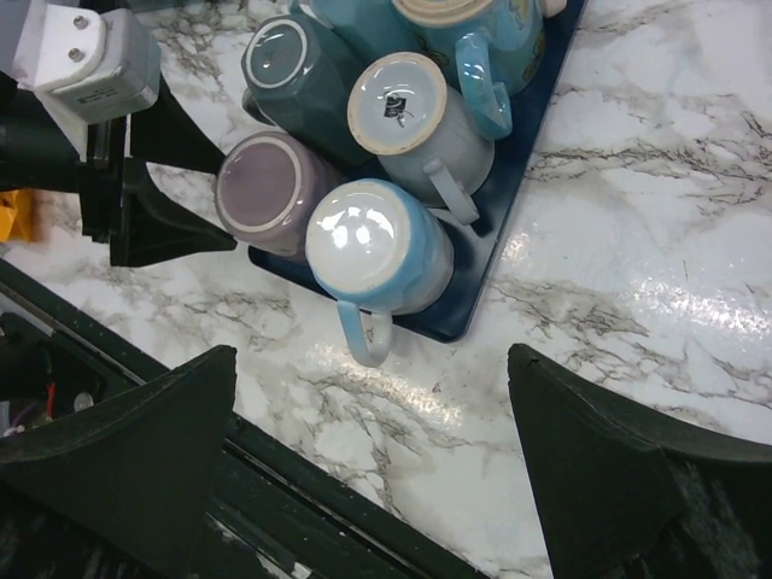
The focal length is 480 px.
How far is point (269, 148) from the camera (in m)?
0.34
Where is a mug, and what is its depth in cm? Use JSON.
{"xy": [408, 117], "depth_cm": 29.7}
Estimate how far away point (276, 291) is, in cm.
43.4
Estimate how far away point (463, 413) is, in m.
0.36
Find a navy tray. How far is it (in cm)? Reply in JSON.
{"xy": [443, 322], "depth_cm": 36.7}
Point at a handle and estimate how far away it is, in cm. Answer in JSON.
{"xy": [486, 97], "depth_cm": 28.3}
